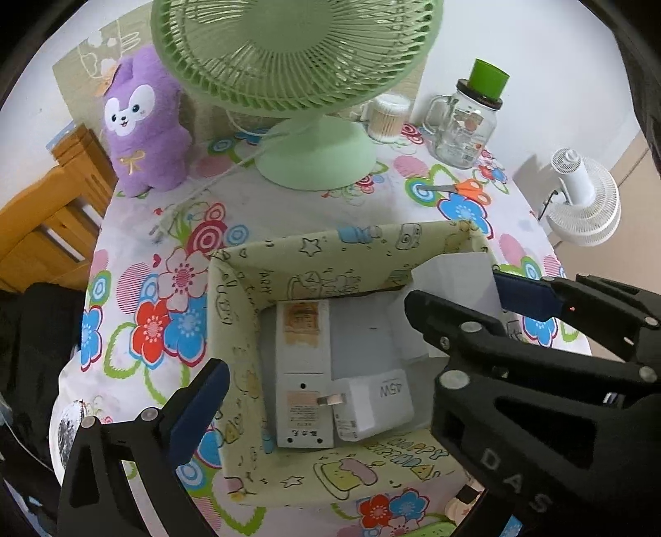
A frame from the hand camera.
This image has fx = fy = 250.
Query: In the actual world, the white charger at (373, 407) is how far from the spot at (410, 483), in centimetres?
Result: about 6.7 cm
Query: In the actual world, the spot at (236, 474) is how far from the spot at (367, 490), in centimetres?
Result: about 6.8 cm
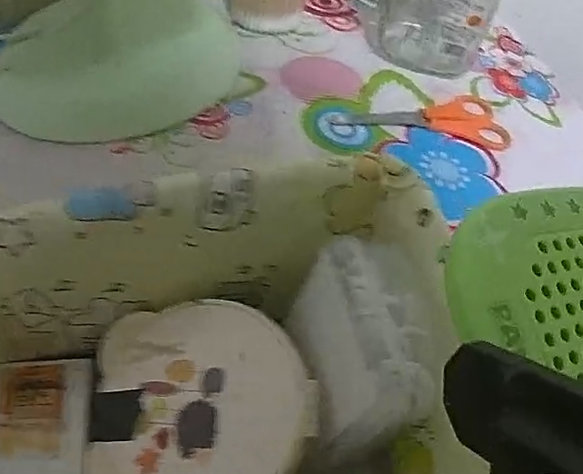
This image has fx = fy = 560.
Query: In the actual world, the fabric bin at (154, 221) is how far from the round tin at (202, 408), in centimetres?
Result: about 6.0 cm
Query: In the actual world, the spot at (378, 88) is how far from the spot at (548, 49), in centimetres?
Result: about 37.3 cm
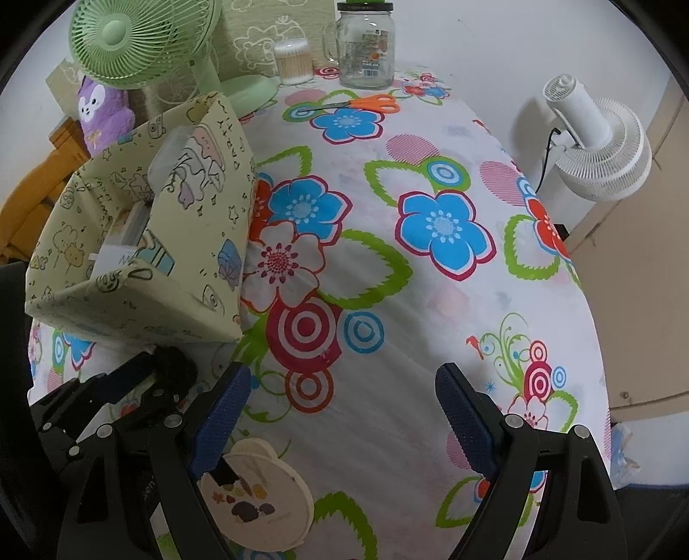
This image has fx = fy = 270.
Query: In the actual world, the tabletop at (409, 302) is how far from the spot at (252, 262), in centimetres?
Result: about 11.6 cm
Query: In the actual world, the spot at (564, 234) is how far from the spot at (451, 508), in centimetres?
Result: about 135.8 cm
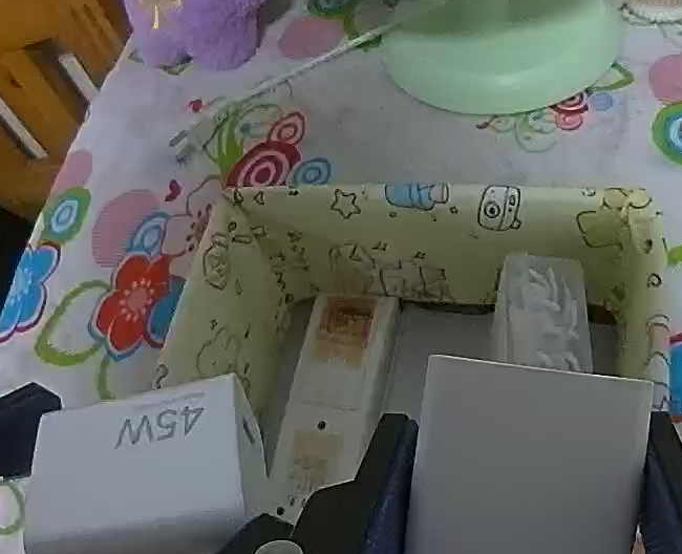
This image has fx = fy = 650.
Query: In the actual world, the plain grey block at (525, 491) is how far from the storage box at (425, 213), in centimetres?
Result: about 17.9 cm
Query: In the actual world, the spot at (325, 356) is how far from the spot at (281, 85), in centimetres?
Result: about 24.6 cm
